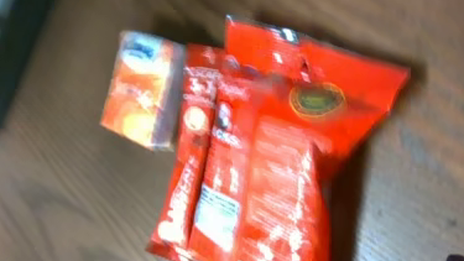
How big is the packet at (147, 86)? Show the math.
True size ~ 7.2 cm
Edge pixels: (134, 140), (159, 37)
Apparent size = sqrt((159 - 134)**2 + (140 - 37)**2) = 106 px
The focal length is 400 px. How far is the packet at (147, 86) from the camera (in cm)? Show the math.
Distance from the camera = focal length * true size / apparent size = 400 * 7.2 / 106 = 27.2 cm
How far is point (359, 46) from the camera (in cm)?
23.3
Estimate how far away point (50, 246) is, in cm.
37.8
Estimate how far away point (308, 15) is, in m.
0.249
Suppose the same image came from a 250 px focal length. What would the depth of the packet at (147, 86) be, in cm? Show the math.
Distance from the camera = focal length * true size / apparent size = 250 * 7.2 / 106 = 17.0 cm
